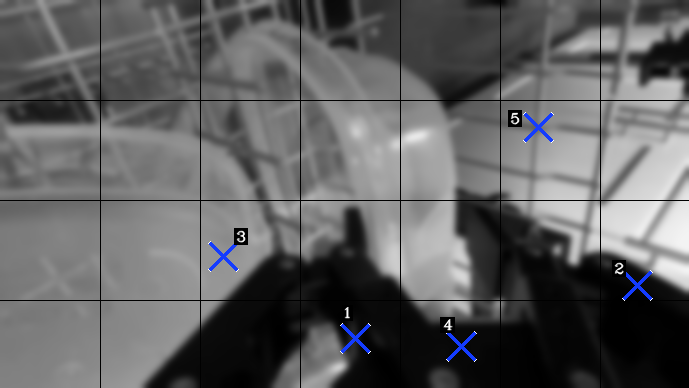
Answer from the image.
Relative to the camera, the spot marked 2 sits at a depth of 107 millimetres.
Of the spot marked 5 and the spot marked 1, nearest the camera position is the spot marked 1.
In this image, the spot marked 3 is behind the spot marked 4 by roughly 71 millimetres.
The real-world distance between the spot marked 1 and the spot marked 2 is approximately 78 millimetres.
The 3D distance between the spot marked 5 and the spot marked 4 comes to 248 millimetres.
